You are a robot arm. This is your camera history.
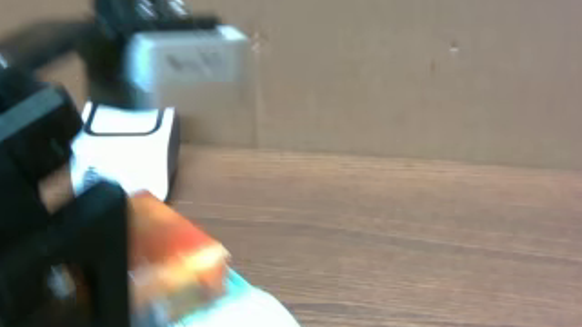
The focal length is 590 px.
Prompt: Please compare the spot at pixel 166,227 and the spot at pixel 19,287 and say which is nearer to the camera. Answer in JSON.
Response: {"estimate": "spot at pixel 19,287"}

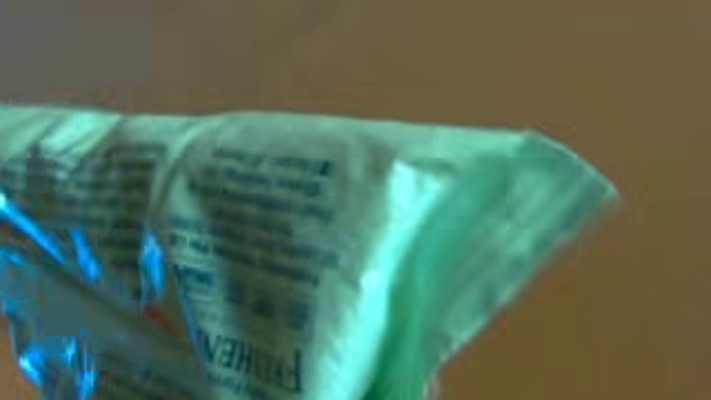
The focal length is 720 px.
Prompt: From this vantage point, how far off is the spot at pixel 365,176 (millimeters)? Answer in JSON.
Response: {"estimate_mm": 79}

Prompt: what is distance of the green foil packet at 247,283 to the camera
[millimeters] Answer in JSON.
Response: {"estimate_mm": 78}

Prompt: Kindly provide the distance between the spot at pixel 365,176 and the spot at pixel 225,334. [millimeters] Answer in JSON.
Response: {"estimate_mm": 23}

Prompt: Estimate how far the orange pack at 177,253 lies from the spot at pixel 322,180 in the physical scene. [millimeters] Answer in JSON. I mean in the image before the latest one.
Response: {"estimate_mm": 387}

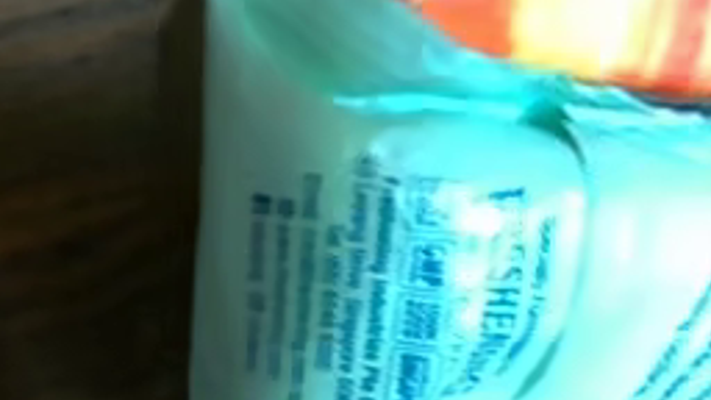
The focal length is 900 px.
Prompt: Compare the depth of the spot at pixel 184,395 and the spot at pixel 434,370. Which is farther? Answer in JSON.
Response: {"estimate": "spot at pixel 184,395"}

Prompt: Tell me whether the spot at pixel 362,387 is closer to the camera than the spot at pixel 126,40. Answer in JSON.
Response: {"estimate": true}

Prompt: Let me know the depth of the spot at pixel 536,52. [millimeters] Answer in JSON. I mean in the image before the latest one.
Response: {"estimate_mm": 334}

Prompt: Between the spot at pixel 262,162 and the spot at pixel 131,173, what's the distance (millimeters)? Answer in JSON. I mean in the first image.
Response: {"estimate_mm": 156}

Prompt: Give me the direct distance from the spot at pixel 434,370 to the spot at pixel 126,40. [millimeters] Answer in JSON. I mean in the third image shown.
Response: {"estimate_mm": 47}

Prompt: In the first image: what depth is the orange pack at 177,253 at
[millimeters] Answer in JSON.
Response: {"estimate_mm": 195}

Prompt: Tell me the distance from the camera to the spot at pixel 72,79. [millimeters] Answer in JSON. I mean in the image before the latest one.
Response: {"estimate_mm": 320}

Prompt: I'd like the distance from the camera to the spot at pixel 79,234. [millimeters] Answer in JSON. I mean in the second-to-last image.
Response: {"estimate_mm": 95}

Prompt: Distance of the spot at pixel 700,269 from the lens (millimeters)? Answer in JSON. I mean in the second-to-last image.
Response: {"estimate_mm": 452}

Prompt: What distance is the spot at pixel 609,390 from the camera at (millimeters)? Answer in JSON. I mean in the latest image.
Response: {"estimate_mm": 85}

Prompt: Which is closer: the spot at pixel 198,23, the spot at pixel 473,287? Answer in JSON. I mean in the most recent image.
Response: {"estimate": "spot at pixel 473,287"}

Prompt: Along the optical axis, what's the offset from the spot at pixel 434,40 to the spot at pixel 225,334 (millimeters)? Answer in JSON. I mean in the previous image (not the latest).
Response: {"estimate_mm": -247}

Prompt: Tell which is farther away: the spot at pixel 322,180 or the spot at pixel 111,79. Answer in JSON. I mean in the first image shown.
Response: {"estimate": "spot at pixel 322,180"}

